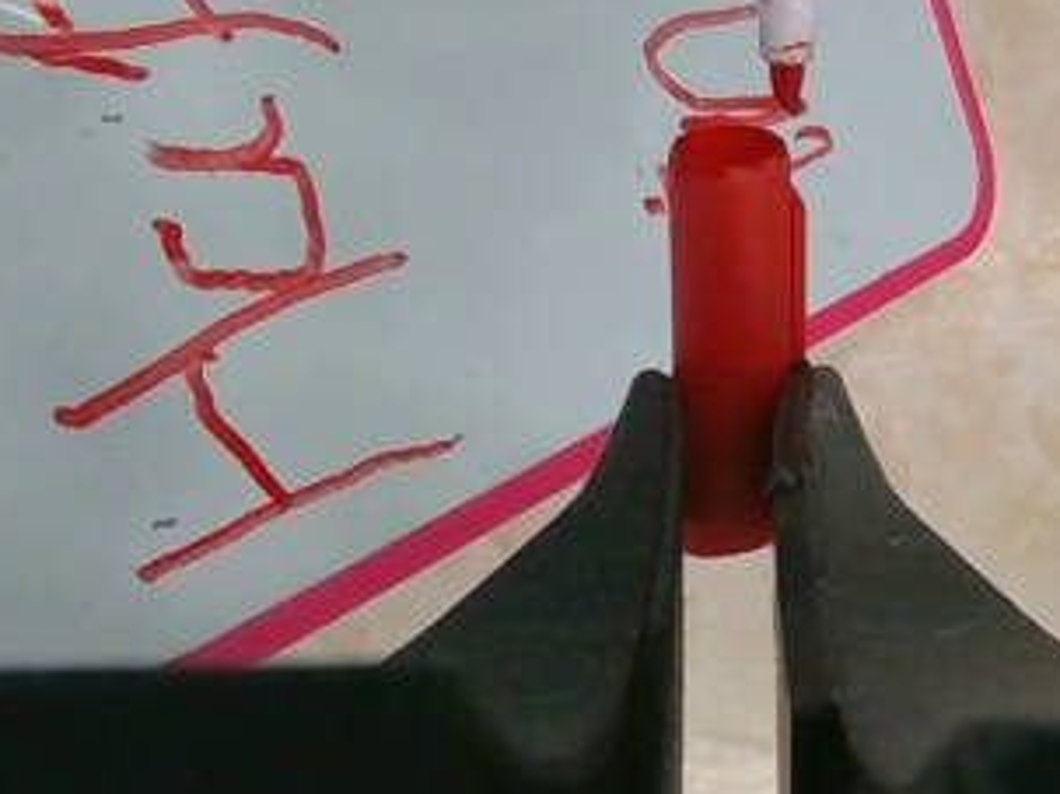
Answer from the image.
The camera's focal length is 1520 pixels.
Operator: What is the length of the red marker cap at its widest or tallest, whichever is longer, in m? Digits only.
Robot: 0.041
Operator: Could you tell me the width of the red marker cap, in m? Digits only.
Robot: 0.012
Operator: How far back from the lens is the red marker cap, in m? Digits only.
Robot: 0.137
